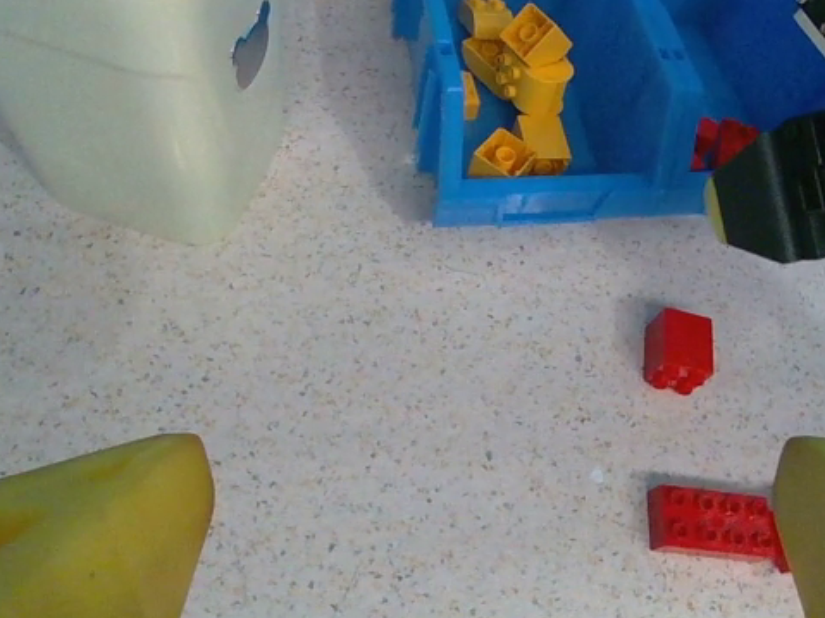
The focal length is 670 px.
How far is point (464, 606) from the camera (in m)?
0.332
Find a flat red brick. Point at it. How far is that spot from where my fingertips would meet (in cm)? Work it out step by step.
Where the fingertips would meet: at (489, 472), depth ≈ 9.3 cm
Flat red brick: at (713, 520), depth ≈ 36.2 cm
Ahead = object depth - fingertip depth = 36.2 - 9.3 = 26.9 cm
Right of the fingertips ≈ 12.6 cm
Down from the fingertips ≈ 12.6 cm
Straight-line distance = sqrt(ahead^2 + right^2 + down^2) = sqrt(26.9^2 + 12.6^2 + 12.6^2) = 32.3 cm
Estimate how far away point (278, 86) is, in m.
0.415
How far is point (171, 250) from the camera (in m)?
0.404
